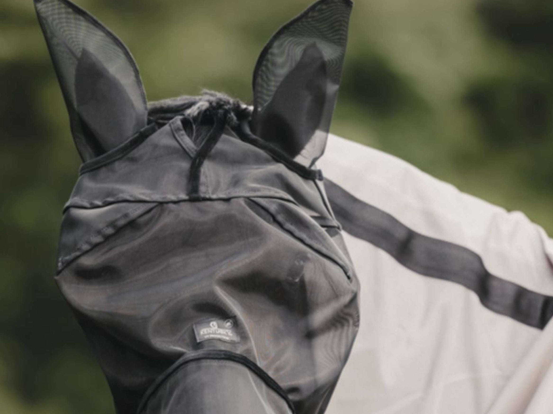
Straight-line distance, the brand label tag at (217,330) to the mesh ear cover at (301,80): 0.4 m.
